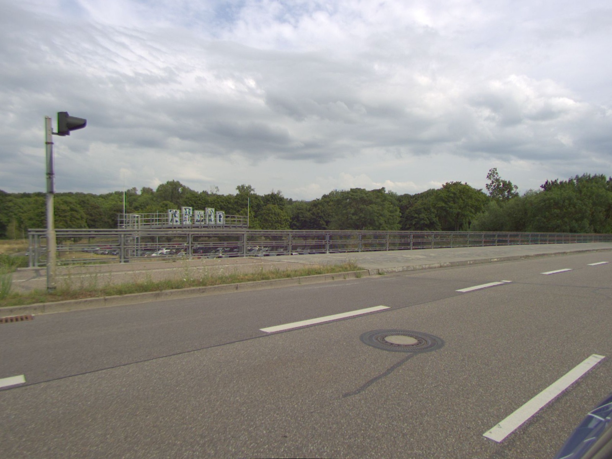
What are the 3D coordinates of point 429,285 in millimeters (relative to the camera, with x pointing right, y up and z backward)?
(3313, -1448, -10326)

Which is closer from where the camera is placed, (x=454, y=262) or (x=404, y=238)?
(x=454, y=262)

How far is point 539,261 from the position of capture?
1792 cm

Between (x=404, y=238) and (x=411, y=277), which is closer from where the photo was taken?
(x=411, y=277)

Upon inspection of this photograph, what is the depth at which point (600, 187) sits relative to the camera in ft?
165

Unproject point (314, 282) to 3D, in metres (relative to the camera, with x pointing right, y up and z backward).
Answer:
(0.24, -1.43, -10.63)

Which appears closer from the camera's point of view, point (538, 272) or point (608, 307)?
point (608, 307)

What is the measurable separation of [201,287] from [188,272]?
2.27 feet

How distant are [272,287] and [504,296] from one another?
5428 millimetres

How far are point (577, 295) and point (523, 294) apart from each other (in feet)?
3.83

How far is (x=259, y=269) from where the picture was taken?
401 inches

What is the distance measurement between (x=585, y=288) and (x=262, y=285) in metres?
8.25

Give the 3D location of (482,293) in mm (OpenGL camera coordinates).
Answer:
(4135, -1446, -9061)

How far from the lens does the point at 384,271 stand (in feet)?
42.8

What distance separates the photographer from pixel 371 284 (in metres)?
10.5

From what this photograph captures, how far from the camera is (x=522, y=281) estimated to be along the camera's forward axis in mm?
11108

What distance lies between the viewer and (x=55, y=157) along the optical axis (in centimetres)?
719

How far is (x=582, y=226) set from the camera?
48578mm

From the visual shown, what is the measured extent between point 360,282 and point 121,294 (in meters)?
6.12

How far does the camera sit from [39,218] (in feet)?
251

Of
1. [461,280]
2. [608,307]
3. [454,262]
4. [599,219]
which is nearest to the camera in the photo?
[608,307]

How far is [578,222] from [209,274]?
53.6 meters

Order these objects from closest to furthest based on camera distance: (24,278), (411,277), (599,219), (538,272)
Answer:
(24,278)
(411,277)
(538,272)
(599,219)
